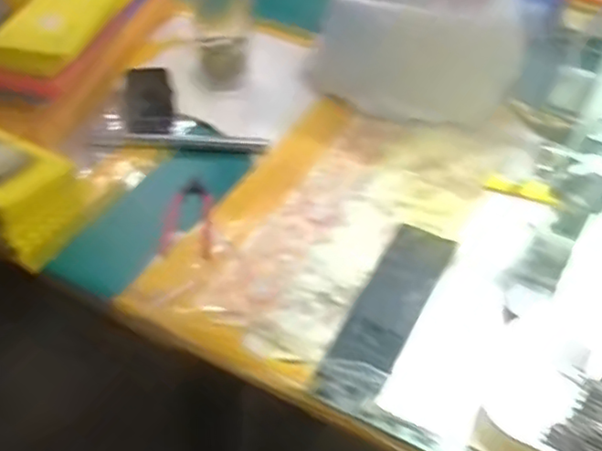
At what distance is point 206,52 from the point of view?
2.507ft

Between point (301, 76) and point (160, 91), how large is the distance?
16.4 centimetres

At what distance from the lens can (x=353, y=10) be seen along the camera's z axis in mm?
664

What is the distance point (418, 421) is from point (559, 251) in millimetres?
173

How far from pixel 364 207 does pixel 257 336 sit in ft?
0.59

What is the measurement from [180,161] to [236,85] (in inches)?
6.09

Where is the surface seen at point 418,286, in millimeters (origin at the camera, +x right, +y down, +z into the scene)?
(95, 49, 520)

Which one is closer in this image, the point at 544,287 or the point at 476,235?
the point at 544,287

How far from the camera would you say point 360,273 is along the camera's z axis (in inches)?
20.90

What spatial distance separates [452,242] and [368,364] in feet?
0.50

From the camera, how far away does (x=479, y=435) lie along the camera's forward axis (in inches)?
16.86

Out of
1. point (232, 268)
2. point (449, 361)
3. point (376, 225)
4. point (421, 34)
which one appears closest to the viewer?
point (449, 361)

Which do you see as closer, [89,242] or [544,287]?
[544,287]

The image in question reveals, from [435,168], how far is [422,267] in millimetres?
145

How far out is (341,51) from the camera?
69.2 cm

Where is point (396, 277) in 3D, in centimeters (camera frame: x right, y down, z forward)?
(7.8, 4.2, 52.7)

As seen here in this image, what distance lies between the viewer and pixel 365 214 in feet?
1.93

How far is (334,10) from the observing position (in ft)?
2.19

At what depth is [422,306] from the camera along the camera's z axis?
50.5cm

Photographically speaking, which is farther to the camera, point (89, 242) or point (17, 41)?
point (17, 41)

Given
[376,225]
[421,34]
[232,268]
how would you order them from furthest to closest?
[421,34] → [376,225] → [232,268]

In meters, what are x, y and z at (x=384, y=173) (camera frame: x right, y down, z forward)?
(0.083, -0.053, 0.636)

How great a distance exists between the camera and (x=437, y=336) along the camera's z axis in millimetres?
481
